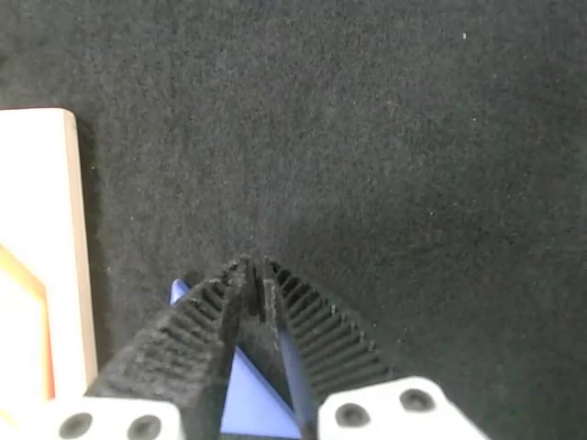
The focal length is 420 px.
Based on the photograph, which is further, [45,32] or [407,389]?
[45,32]

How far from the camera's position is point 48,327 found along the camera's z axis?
0.142 meters

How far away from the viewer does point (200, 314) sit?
0.100m

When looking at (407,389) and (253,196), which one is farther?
(253,196)

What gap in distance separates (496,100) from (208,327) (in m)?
0.122

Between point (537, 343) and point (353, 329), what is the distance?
0.299 ft

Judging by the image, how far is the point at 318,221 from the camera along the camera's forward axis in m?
0.145

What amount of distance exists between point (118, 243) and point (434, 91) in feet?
0.399

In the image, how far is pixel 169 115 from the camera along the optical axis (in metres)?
0.144

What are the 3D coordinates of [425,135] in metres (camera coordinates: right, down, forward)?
(0.048, -0.027, 0.145)

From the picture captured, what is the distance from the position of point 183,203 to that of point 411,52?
95mm

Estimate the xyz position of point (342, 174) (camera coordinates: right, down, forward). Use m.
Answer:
(0.019, -0.014, 0.145)

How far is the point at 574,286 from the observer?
14.7 cm

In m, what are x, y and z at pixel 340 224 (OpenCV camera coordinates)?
(0.018, 0.004, 0.146)

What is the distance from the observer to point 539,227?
0.479 ft

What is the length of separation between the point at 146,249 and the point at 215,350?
67 mm

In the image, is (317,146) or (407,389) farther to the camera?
(317,146)

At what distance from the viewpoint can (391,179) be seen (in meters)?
0.145

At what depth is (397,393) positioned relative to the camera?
0.079 metres

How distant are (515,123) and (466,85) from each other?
2.1 centimetres

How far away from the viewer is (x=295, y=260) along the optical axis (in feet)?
0.478
